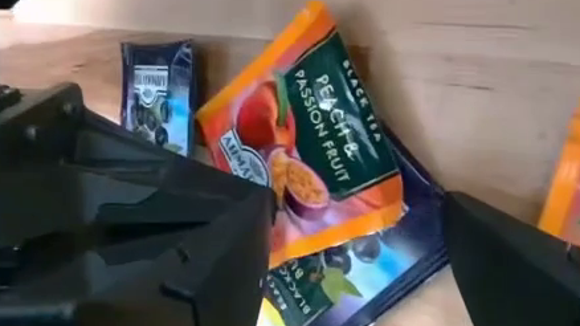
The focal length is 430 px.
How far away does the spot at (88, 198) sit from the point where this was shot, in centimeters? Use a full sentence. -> From the lens, the spot at (88, 198) is about 13.2 centimeters away.
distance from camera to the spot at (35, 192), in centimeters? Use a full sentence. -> The distance between the lens and the spot at (35, 192) is 12.5 centimeters.
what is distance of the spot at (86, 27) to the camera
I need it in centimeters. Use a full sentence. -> The depth of the spot at (86, 27) is 23.6 centimeters.
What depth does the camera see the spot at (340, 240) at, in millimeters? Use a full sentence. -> In camera coordinates, the spot at (340, 240) has a depth of 128 millimeters.
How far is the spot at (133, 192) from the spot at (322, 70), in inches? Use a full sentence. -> The Euclidean distance from the spot at (133, 192) to the spot at (322, 70) measures 2.7 inches.
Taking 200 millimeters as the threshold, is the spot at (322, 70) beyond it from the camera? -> no
